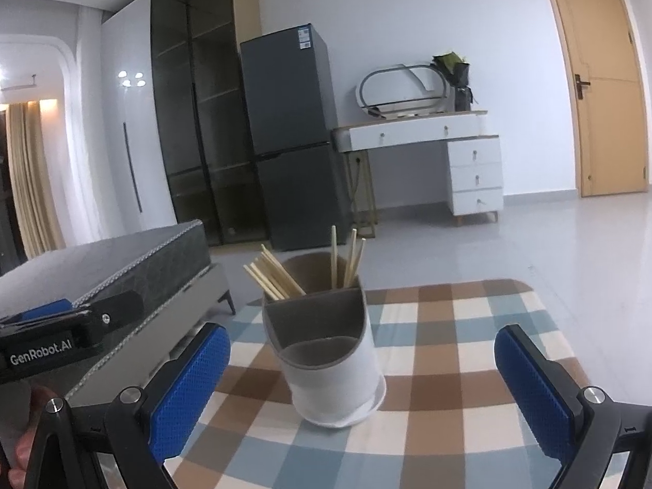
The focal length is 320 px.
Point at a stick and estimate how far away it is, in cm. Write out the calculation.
Location: (262, 282)
Opposite edges: (243, 265), (278, 299)
Size in pixels = sqrt((278 - 243)^2 + (299 - 265)^2) = 49 px
Actual size: about 5.3 cm
Distance from the camera = focal length * actual size / size in pixels = 320 * 5.3 / 49 = 34.6 cm
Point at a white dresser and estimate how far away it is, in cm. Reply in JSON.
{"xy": [474, 179], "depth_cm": 186.0}
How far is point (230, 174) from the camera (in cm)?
201.1
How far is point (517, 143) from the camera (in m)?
2.181
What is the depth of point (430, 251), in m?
1.700
